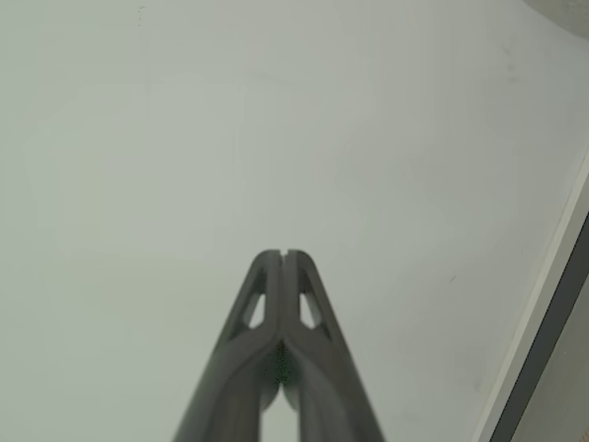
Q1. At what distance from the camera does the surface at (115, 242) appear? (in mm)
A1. Estimated at 601 mm.

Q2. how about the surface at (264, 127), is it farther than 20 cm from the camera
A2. Yes

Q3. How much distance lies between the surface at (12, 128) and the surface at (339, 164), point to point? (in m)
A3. It's about 0.376 m.

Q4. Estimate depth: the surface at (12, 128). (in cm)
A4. The camera is 53.3 cm from the surface at (12, 128).

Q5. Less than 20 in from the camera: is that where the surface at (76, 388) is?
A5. No

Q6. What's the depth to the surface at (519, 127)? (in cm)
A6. Maybe 57.3 cm.

